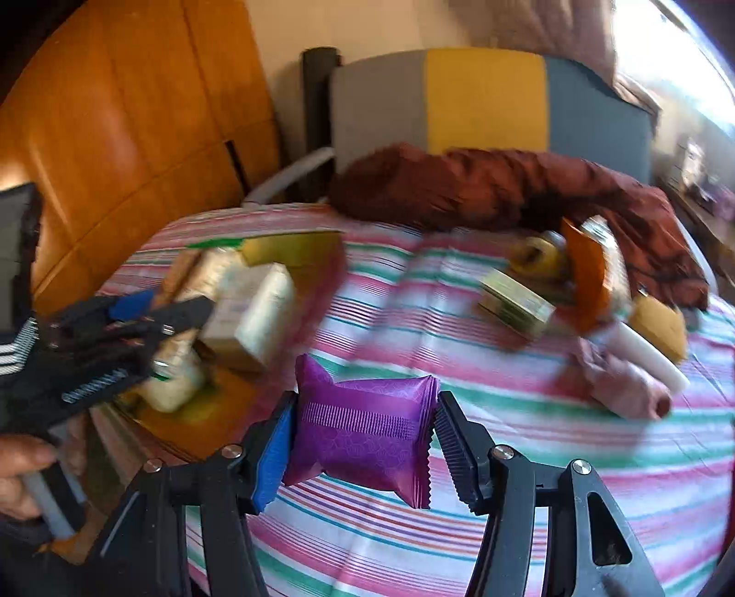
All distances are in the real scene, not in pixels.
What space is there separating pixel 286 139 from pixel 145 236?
909 millimetres

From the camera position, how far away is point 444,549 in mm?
134

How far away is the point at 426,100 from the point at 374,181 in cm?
61.3

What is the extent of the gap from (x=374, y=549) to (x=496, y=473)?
134mm

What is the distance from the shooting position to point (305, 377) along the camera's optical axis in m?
0.108

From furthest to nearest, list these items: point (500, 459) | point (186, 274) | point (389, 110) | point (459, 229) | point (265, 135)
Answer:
point (265, 135) → point (389, 110) → point (459, 229) → point (186, 274) → point (500, 459)

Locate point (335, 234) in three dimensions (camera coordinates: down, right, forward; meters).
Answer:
(-0.099, -0.035, 0.311)

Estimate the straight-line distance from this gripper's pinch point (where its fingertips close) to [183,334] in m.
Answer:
0.118

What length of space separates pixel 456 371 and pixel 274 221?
43.5 centimetres

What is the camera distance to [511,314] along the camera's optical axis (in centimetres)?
23.8

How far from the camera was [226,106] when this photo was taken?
0.881 m

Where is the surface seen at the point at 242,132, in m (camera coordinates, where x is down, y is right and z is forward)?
(-0.895, -0.585, 1.019)

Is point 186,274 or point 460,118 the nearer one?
point 186,274

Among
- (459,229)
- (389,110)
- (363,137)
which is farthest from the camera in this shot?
(363,137)

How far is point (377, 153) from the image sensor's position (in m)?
0.402

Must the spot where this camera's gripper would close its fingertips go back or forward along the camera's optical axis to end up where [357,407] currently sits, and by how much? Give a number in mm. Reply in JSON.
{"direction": "back", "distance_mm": 33}

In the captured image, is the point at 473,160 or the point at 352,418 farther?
the point at 473,160

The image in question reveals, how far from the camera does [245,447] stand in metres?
0.074

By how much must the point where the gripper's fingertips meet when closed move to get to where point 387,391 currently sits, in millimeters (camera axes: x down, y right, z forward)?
(-11, 7, -29)

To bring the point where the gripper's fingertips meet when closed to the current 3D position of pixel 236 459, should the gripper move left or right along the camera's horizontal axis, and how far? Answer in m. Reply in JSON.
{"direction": "left", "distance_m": 0.038}

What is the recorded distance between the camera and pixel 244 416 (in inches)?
9.14

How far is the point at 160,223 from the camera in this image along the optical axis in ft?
2.718

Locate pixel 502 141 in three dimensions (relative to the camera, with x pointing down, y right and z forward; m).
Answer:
(-0.538, 0.409, 0.646)

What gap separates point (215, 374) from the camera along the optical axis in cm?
27.0

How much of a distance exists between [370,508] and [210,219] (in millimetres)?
730

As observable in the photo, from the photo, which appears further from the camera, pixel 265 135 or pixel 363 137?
pixel 265 135

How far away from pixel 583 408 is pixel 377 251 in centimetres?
29.5
